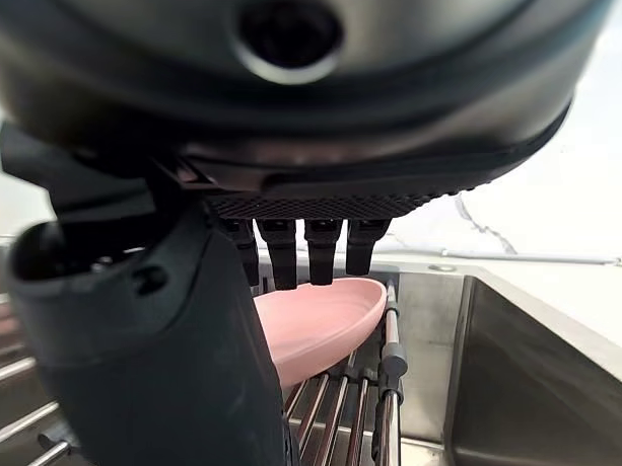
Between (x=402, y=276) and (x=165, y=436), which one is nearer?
(x=165, y=436)

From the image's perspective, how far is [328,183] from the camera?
6.5cm

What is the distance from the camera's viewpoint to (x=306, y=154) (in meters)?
0.06

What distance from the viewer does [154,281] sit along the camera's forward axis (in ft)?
0.17

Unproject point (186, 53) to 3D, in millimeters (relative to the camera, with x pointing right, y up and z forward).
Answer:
(-17, 25, 43)

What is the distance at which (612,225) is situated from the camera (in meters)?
0.39

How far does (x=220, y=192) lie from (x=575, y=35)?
68 millimetres

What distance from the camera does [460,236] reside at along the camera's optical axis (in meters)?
0.44

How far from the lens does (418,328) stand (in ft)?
1.03

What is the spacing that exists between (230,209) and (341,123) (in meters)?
0.04

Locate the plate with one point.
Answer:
(322, 330)

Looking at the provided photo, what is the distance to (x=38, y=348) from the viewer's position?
0.05m

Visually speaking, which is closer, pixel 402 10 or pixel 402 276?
pixel 402 10

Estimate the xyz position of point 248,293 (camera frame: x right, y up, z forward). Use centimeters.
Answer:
(-1.5, -1.5, 7.4)

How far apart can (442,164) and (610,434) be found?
13.5 cm

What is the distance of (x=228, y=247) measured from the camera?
0.07m

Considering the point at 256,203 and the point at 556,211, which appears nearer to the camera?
the point at 256,203

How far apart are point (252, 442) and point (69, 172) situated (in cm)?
6.6
